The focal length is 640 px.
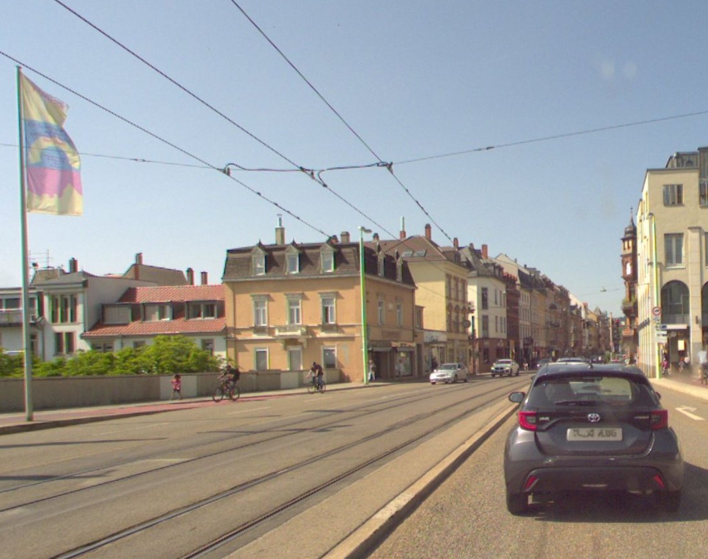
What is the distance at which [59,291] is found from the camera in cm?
6135

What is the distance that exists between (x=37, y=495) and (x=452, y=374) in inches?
1418

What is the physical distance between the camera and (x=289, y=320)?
52765 millimetres

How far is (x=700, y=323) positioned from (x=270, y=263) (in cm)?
3273

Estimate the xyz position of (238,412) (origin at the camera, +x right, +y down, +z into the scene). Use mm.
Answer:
(-3672, 4596, 23999)

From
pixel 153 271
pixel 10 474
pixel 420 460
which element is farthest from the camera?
pixel 153 271

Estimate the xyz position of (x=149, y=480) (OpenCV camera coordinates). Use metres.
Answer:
(-2.49, 2.60, 9.24)

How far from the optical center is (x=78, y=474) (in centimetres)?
1035

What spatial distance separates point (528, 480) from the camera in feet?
18.4

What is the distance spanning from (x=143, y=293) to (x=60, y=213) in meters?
41.5

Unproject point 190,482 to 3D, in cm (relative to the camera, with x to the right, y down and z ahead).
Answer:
(-194, 256, 890)

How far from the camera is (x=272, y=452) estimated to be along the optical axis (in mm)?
11276

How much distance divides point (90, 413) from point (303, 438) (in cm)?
1379

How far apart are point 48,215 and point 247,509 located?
17574mm

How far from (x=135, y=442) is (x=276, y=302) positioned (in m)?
38.4

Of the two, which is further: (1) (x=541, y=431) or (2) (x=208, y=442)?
(2) (x=208, y=442)

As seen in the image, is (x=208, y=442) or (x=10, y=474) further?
(x=208, y=442)

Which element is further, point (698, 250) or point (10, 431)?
point (698, 250)

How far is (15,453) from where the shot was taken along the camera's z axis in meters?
14.6

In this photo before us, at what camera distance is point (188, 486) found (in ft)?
27.9

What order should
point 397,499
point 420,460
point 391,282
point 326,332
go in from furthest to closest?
point 391,282
point 326,332
point 420,460
point 397,499

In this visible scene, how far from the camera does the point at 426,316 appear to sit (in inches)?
2692

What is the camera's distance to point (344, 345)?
50310 millimetres
